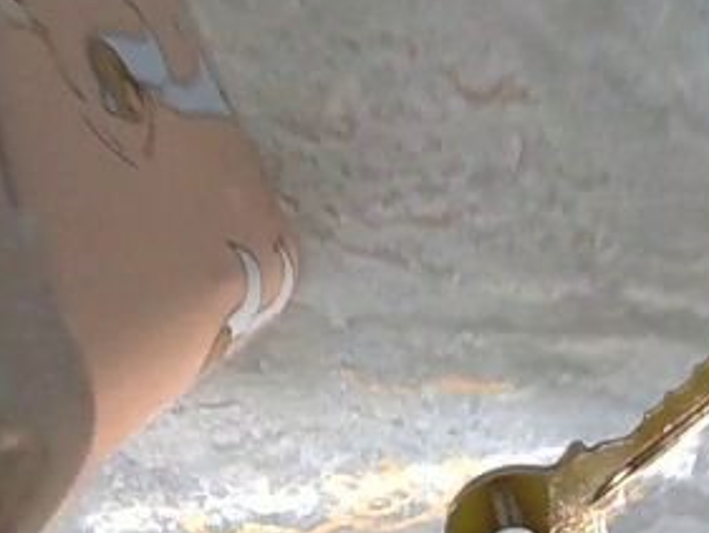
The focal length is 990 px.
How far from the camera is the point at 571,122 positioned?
0.146 meters

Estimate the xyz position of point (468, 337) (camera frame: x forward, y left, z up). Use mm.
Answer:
(157, -18, -11)

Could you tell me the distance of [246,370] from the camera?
0.547ft

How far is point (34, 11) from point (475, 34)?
2.54 inches

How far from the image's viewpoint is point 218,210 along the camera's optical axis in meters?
0.136

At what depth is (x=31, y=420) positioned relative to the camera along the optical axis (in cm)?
8.3

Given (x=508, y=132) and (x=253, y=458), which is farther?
(x=253, y=458)

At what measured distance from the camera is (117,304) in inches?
3.99

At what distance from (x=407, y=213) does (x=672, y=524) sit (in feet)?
0.216

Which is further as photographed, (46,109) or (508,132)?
(508,132)

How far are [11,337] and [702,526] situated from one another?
0.114 m

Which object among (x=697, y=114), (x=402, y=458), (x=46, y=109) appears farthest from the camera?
(x=402, y=458)

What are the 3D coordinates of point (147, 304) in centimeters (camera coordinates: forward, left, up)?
(10.8, 2.1, -0.4)

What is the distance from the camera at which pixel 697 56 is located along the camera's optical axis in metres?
0.140

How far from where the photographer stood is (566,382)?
0.154 metres

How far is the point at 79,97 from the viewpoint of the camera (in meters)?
0.111

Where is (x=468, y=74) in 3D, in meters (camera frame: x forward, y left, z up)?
(0.148, -0.017, 0.029)

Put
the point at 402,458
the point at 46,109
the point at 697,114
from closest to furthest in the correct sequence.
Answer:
the point at 46,109
the point at 697,114
the point at 402,458

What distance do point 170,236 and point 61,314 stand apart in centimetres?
3.0

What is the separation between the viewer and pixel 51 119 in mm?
104

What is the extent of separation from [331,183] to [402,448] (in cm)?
4.5

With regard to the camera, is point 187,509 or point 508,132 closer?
point 508,132

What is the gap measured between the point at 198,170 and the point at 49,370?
53 mm
